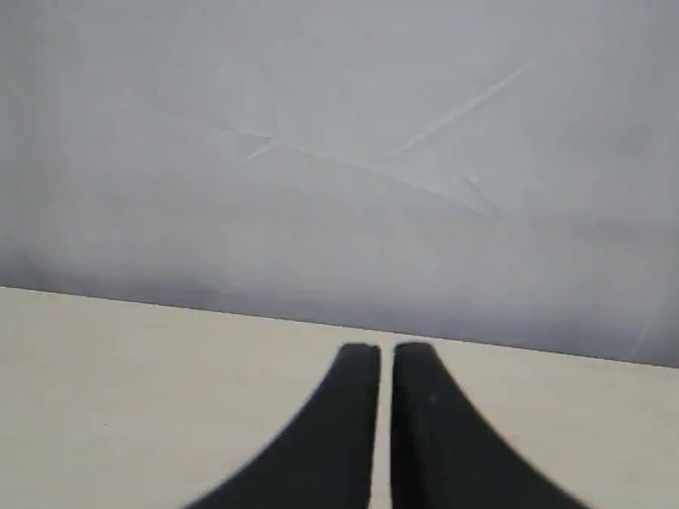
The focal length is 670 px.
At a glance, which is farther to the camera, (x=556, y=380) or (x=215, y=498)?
(x=556, y=380)

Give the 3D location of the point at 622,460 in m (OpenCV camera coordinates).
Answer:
(0.220, 0.160, 0.515)

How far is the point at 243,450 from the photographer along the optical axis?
0.493 meters

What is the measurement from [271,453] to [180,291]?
28.03 inches

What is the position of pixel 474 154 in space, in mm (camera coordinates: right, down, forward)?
(137, -102, 676)

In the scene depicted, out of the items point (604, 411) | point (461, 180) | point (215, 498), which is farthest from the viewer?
point (461, 180)

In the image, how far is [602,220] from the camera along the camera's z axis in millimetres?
678

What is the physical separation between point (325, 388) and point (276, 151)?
2.042 ft

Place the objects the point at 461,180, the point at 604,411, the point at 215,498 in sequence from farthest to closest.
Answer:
the point at 461,180, the point at 604,411, the point at 215,498

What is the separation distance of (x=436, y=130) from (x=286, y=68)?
16.3 centimetres

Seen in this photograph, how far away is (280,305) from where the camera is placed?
0.760 m

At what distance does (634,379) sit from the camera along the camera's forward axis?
0.651 metres

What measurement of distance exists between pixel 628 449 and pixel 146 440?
37.0 cm

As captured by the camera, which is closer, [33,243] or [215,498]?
[215,498]

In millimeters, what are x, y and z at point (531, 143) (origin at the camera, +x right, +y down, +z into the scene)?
(192, -112, 664)

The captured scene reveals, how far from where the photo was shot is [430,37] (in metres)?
0.647

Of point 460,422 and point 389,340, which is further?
point 389,340

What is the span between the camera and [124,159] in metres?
0.729

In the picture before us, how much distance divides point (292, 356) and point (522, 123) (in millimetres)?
321

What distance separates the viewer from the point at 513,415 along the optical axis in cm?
56.6

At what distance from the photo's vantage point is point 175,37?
679 mm

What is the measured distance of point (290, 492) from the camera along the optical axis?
0.070 m
